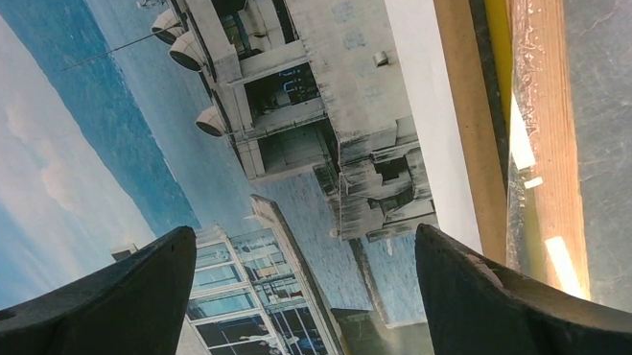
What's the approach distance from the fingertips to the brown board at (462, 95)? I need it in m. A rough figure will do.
That'd be 0.03 m.
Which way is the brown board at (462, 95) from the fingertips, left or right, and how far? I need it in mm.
Probably 55 mm right.
